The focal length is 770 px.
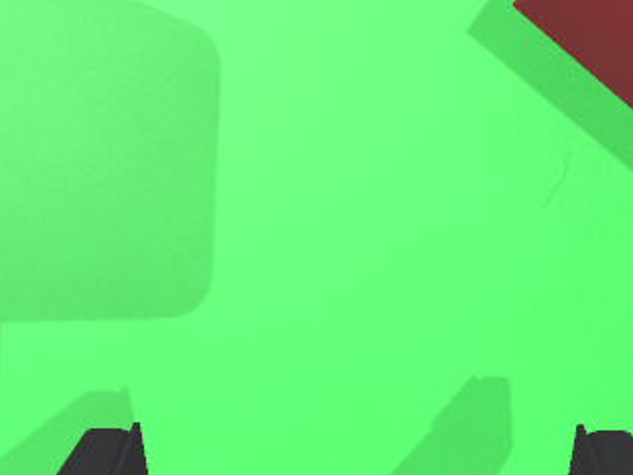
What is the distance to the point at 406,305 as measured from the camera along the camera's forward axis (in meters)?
0.122

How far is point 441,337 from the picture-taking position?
0.405 feet

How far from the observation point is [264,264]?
0.118m

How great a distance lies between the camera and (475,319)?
0.123 metres

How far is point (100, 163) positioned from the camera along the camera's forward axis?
0.369 feet

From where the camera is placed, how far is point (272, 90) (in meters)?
0.113

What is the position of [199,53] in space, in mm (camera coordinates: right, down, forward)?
(-16, -26, 111)

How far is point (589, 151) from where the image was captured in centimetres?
12.0

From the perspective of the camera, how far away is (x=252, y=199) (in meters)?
0.116

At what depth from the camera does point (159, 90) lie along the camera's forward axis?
111 mm

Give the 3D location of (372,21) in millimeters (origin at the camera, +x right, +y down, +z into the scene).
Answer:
(8, -31, 113)
